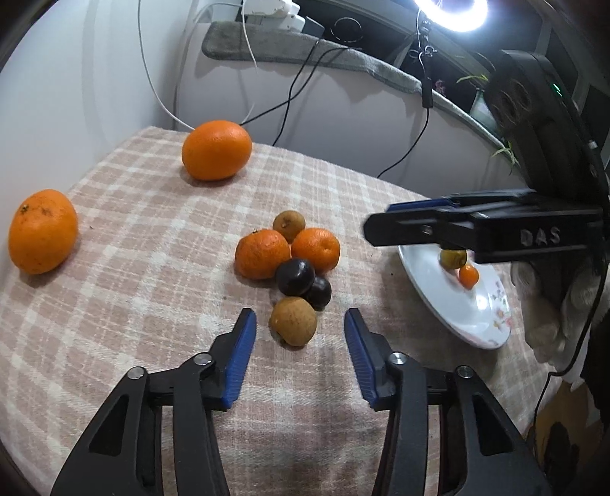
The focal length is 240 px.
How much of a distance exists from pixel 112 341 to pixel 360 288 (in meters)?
0.19

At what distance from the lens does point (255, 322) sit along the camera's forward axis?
11.5cm

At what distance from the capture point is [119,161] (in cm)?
21.0

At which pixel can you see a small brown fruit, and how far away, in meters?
(292, 321), 0.130 meters

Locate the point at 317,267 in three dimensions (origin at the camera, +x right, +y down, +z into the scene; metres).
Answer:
(0.012, 0.010, 0.169)

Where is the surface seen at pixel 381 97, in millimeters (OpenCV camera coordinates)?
(161, -314, 376)

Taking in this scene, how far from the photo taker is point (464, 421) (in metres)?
0.04

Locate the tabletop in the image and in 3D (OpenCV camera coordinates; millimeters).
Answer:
(153, 267), at (-106, 10, 145)

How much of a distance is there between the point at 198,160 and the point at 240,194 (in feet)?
0.19

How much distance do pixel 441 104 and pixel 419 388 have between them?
543 millimetres

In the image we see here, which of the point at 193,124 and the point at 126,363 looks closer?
the point at 126,363

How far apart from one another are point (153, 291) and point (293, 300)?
9.4 centimetres

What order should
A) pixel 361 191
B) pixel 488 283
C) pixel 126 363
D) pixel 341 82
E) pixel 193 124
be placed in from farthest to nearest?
1. pixel 193 124
2. pixel 341 82
3. pixel 361 191
4. pixel 488 283
5. pixel 126 363

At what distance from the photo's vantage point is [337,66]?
1.080ft

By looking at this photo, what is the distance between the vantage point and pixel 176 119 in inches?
14.30

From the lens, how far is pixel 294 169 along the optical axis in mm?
290

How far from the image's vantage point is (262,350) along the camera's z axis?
0.439ft

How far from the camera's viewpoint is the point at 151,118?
1.000 ft

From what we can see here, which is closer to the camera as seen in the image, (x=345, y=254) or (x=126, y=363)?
(x=126, y=363)
